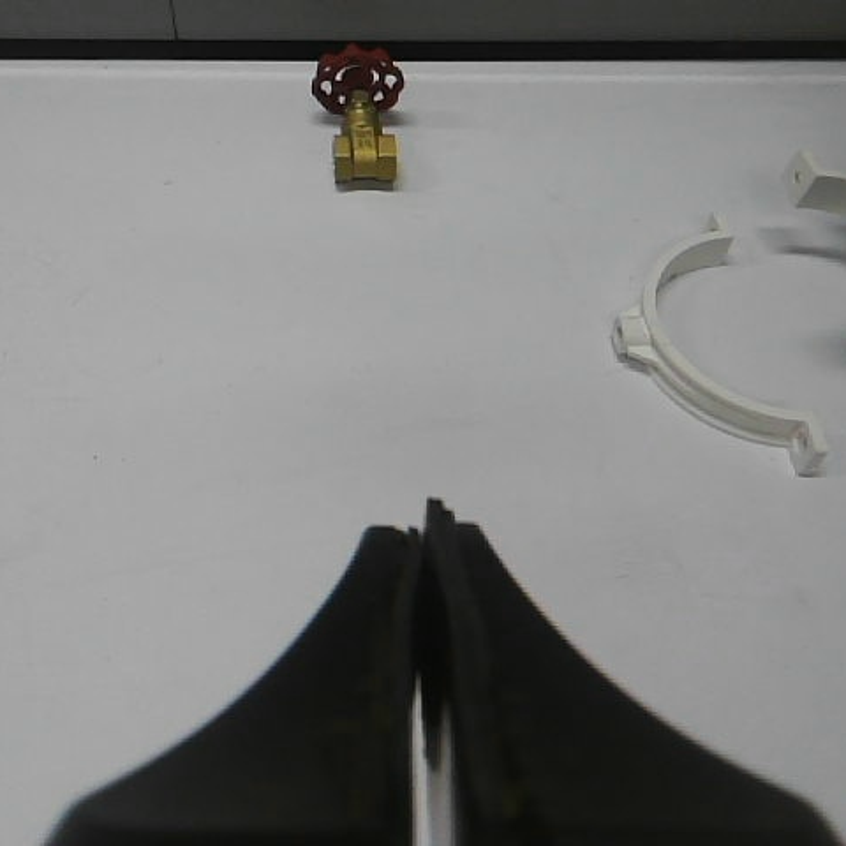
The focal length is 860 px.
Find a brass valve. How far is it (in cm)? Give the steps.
Pixel: (356, 83)
Endpoints: (357, 48), (357, 178)
Span in the image = 178 − 48 = 130 px
Real span ≈ 7.2 cm
Depth = focal length × real span / span in the image = 860 × 7.2 / 130 = 47.6 cm
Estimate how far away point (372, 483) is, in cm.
36.5
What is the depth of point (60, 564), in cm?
33.4
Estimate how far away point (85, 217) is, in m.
0.452
